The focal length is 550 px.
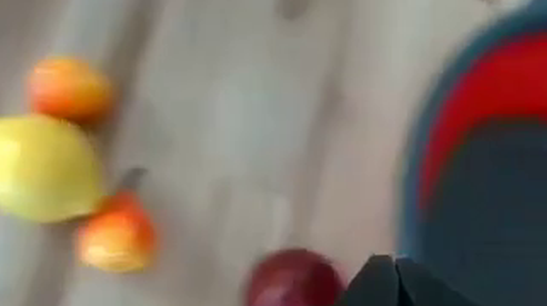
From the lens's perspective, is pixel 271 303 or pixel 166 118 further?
pixel 166 118

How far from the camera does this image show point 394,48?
34.1cm

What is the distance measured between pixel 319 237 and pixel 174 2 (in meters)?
0.153

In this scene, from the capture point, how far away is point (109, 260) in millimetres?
255

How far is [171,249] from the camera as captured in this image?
284mm

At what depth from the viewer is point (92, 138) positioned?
29.1 cm

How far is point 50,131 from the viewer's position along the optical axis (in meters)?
0.257

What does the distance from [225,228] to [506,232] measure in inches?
6.50

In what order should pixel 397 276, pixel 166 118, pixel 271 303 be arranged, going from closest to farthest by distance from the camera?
pixel 397 276
pixel 271 303
pixel 166 118

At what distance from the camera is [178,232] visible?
287 mm

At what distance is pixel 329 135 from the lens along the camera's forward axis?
31.7 centimetres

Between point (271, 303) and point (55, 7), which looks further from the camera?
point (55, 7)

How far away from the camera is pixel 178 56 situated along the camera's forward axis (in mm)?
312

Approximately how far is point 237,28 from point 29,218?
0.150 metres

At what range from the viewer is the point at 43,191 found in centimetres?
24.5

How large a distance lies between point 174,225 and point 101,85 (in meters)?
0.077

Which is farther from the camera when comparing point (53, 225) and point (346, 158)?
point (346, 158)

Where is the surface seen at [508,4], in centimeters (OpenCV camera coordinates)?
(16.2, -10.3, 36.9)

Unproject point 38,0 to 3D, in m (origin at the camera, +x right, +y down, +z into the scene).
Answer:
(-0.120, -0.078, 0.304)

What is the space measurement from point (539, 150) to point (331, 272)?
0.156 metres

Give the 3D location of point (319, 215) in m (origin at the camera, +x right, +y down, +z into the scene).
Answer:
(0.026, 0.035, 0.304)

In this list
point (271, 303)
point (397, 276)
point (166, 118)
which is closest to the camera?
point (397, 276)

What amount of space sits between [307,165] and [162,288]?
3.96 inches
